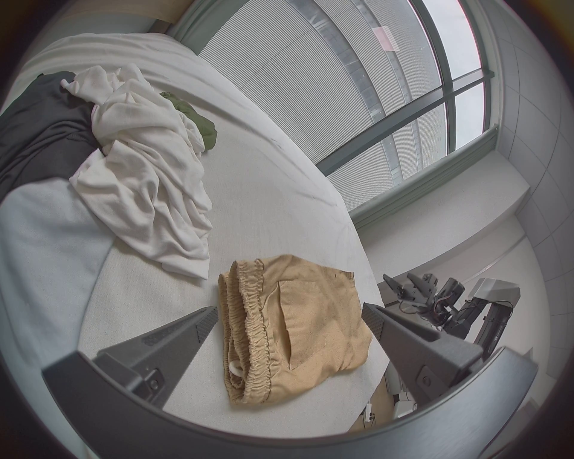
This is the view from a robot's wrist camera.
1. What is the distance between the camera and the surface at (384, 153)?
(1) 125.4 centimeters (2) 57.2 centimeters (3) 274.7 centimeters
(1) 125.4 centimeters
2. Estimate how far from the lens the surface at (321, 206) is.
(1) 332.4 centimeters (2) 68.9 centimeters (3) 151.3 centimeters
(2) 68.9 centimeters
3. How much distance separates the camera from the surface at (269, 182)?
(1) 125.3 centimeters (2) 71.1 centimeters (3) 40.3 centimeters (4) 22.9 centimeters
(3) 40.3 centimeters
4. Estimate depth: the surface at (194, 244).
(1) 24.4 centimeters (2) 15.7 centimeters
(2) 15.7 centimeters
5. Looking at this photo, what's the depth of the surface at (173, 134)?
(1) 13.4 centimeters (2) 22.5 centimeters
(1) 13.4 centimeters
6. The surface at (384, 153) and the surface at (332, 154): distance?
(1) 79.7 centimeters (2) 51.8 centimeters
(2) 51.8 centimeters
7. I'd like the distance from the camera to the surface at (350, 350).
(1) 12.8 centimeters (2) 28.0 centimeters (3) 5.9 centimeters (4) 61.1 centimeters
(2) 28.0 centimeters
8. Estimate depth: the surface at (332, 154).
(1) 134.0 centimeters (2) 283.6 centimeters
(1) 134.0 centimeters
